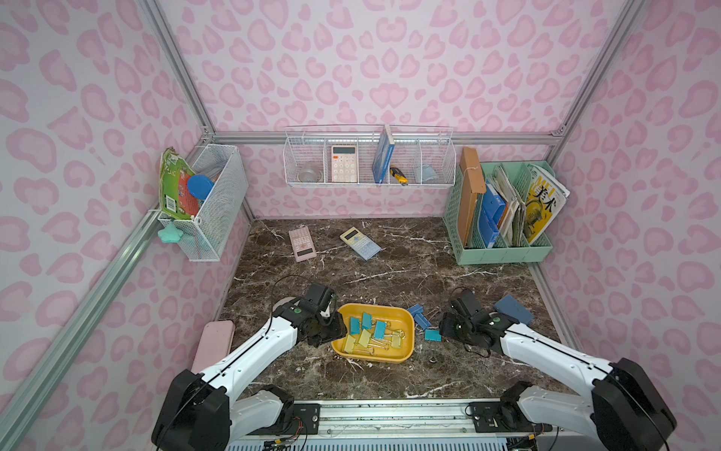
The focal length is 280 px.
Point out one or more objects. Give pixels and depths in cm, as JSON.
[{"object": "yellow plastic storage box", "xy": [384, 333], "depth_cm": 88.7}, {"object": "blue round disc", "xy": [199, 186], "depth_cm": 77.1}, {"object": "blue book in basket", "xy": [384, 150], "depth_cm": 87.5}, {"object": "green plastic file organizer", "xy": [497, 212], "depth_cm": 97.5}, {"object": "brown folder", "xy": [472, 183], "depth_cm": 85.2}, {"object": "green snack package", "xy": [175, 197], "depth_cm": 71.6}]
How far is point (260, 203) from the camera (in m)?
1.216
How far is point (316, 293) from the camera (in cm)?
67.4
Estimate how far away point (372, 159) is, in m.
1.008
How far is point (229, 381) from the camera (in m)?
0.437
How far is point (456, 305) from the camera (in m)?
0.697
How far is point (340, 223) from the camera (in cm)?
122.1
